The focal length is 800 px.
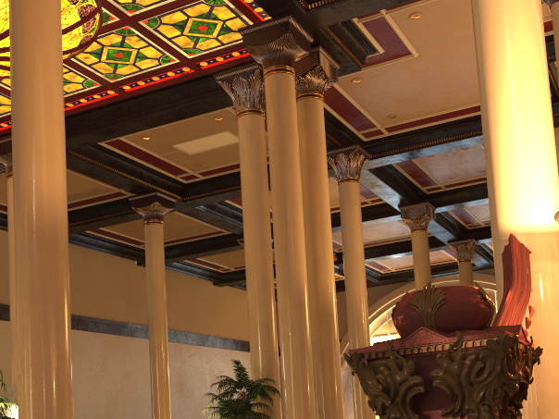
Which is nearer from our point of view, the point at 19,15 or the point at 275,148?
the point at 19,15

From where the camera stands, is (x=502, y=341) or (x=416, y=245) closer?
(x=502, y=341)

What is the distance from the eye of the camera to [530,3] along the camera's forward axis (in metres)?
4.25

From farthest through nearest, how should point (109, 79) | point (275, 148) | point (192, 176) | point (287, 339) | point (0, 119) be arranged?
point (192, 176) > point (0, 119) > point (109, 79) > point (275, 148) > point (287, 339)

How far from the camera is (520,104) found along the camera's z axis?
4094 mm

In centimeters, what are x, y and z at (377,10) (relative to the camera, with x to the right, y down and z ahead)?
(108, -219, 955)

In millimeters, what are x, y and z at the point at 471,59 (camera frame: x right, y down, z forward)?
(2636, -2034, 11593)

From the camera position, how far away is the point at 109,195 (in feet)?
53.4

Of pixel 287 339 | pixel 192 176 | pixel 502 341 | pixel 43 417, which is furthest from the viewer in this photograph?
pixel 192 176

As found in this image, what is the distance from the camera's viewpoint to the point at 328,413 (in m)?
9.19

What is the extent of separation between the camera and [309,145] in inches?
398

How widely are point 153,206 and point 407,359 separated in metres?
13.3

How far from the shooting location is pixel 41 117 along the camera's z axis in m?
5.63

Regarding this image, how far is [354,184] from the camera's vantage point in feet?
44.6

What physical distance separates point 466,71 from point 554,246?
27.6 ft

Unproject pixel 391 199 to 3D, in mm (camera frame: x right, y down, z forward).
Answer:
(2313, -187, 16762)

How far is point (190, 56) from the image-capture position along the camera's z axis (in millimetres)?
10942

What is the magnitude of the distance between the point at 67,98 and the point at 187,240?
28.2 feet

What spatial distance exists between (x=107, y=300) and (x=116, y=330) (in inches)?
30.5

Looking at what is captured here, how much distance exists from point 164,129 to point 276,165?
14.4 ft

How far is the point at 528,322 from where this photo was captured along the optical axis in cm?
359

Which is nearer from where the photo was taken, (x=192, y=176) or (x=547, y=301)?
(x=547, y=301)

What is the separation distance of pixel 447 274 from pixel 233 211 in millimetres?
9952
